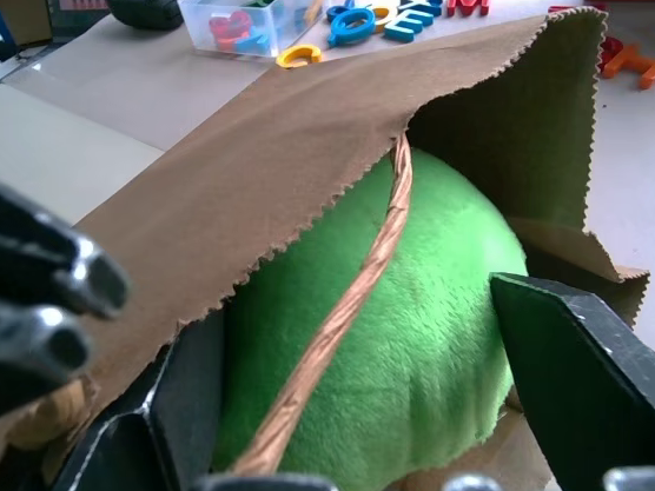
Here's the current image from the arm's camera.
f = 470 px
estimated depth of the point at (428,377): 0.08 m
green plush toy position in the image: (414,362)
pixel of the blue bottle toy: Not in view
